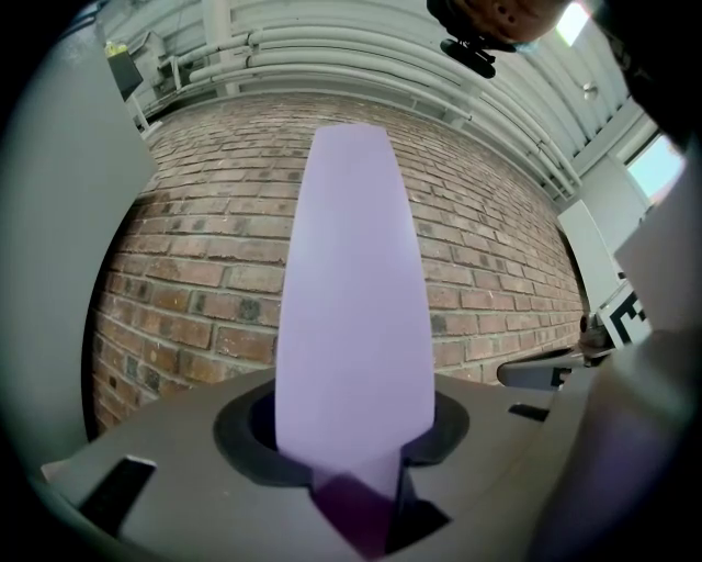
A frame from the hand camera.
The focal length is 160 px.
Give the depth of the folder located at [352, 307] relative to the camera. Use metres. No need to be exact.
0.06 metres

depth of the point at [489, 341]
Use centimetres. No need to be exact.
32 centimetres

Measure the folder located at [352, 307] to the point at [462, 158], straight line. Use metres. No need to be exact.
1.04 metres

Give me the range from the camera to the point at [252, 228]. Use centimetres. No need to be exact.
31 centimetres

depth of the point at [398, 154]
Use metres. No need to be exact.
0.51 metres

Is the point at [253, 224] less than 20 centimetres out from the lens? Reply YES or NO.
NO

